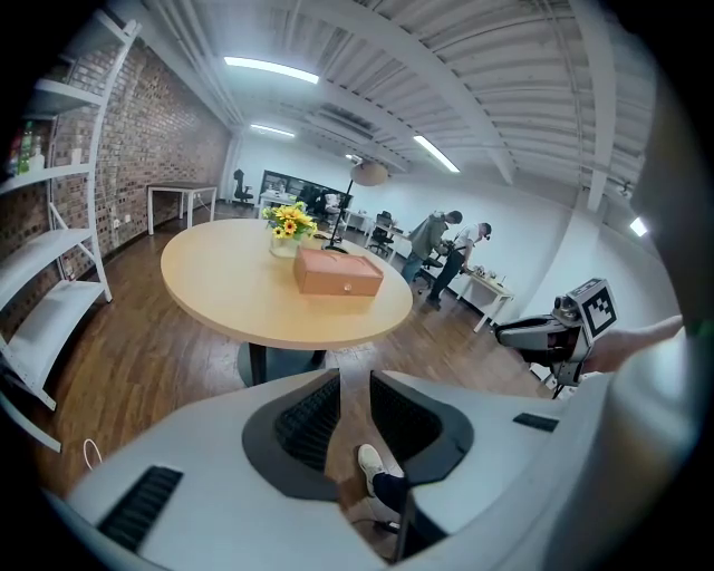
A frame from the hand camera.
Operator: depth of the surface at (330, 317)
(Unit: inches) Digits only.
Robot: 14.5
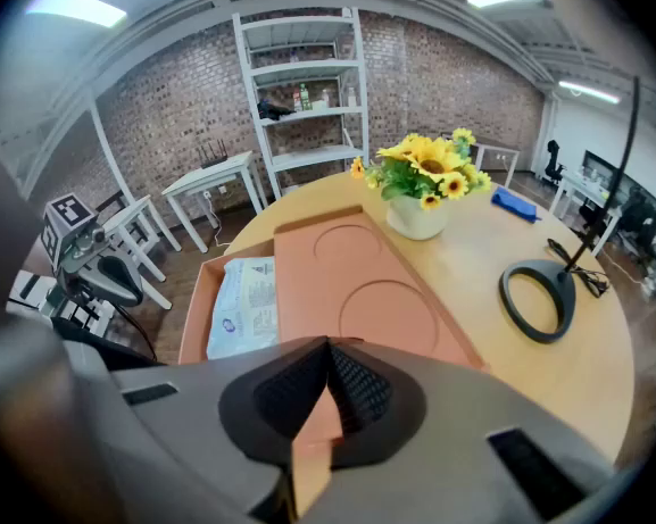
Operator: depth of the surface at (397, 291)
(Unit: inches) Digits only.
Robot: 5.5
